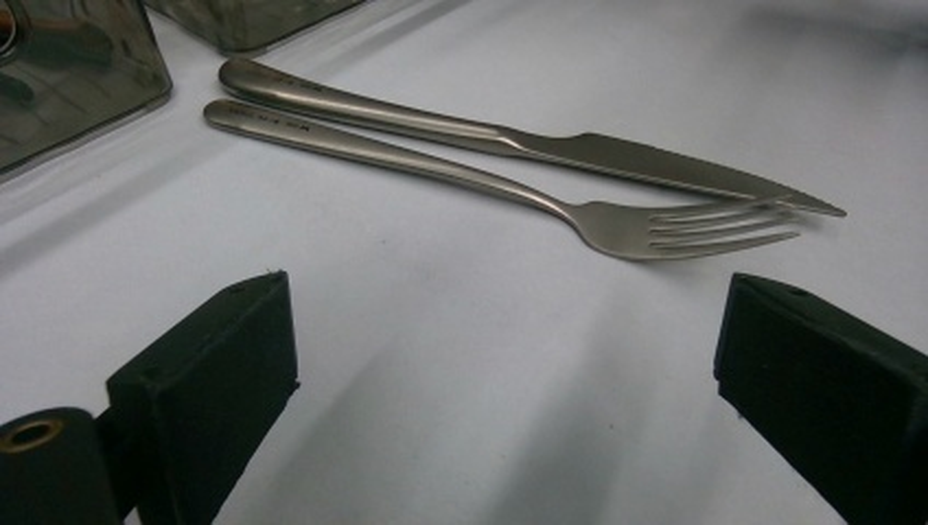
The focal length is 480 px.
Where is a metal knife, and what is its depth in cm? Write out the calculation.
Position in the image: (609, 156)
Edge pixels: (219, 75), (835, 206)
Size in the image = √((835 − 219)² + (206 − 75)²) = 630 px
Actual size ≈ 23.0 cm
Distance = focal length × actual size / size in the image = 480 × 23.0 / 630 = 17.5 cm
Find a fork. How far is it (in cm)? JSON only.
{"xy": [635, 235], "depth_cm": 15.7}
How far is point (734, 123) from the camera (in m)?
0.210
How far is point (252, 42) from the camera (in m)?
0.185
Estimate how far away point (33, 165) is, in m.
0.141
